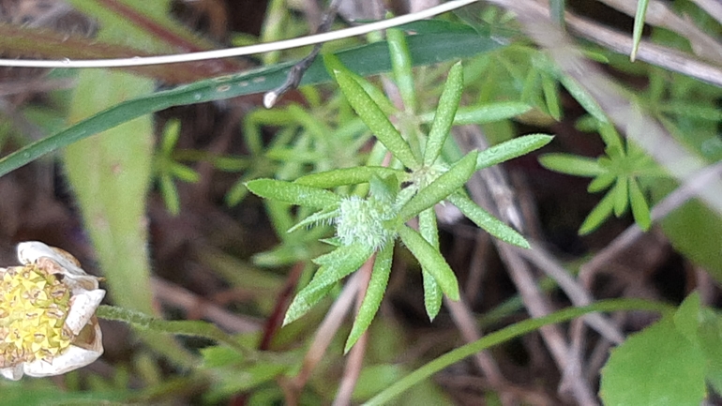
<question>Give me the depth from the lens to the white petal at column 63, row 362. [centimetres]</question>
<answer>14.1cm.</answer>
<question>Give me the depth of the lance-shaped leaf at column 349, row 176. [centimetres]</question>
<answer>15.0cm.</answer>
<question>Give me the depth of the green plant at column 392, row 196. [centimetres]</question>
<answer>14.2cm.</answer>
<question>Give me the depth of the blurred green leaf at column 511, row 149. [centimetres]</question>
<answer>14.7cm.</answer>
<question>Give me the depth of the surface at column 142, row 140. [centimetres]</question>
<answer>20.9cm.</answer>
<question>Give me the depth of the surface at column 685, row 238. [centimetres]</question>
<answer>20.0cm.</answer>
